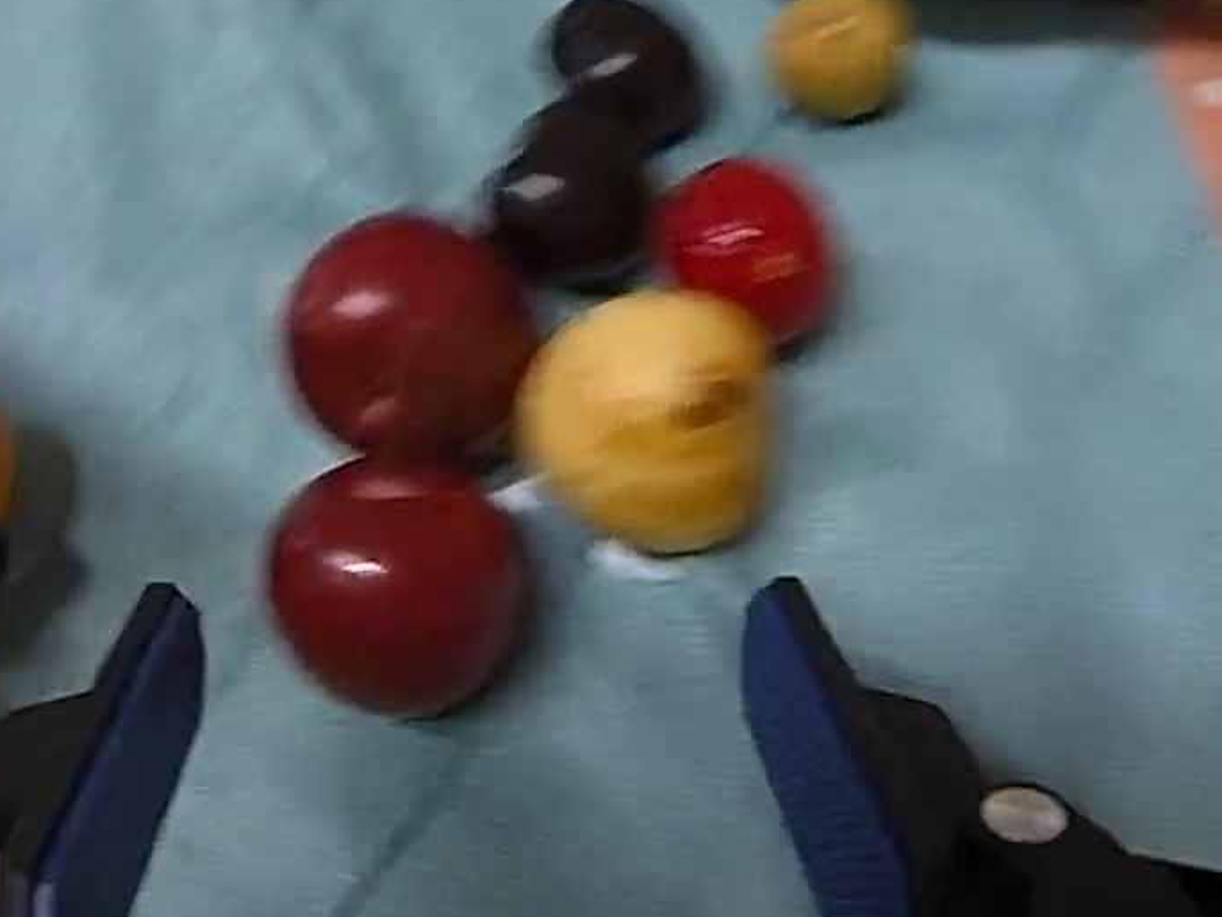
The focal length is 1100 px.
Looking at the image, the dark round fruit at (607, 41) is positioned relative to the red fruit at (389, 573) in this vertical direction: up.
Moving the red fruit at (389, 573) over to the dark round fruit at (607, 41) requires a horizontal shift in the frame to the right.
